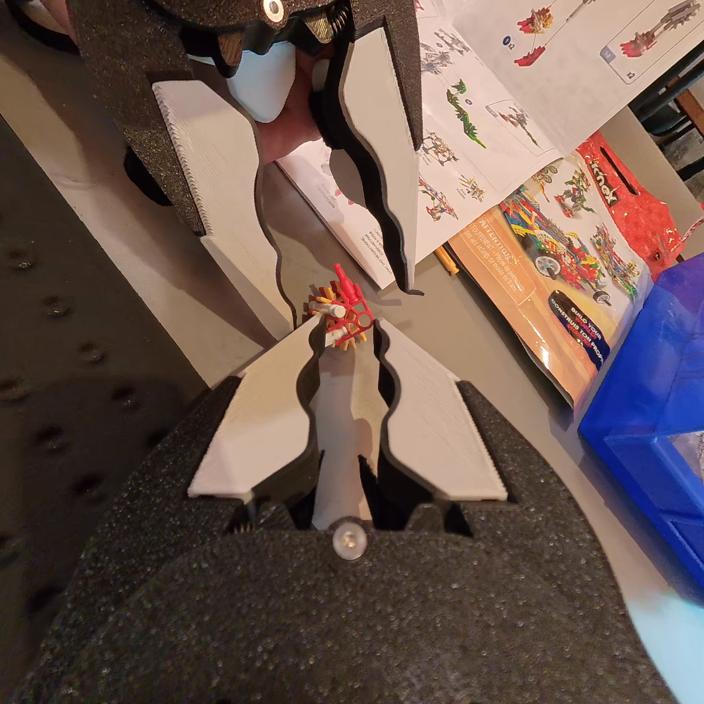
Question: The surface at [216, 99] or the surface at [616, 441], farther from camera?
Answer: The surface at [616, 441].

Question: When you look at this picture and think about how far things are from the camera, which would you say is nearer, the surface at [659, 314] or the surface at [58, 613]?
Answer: The surface at [58, 613].

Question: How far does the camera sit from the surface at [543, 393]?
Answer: 22.1 cm.

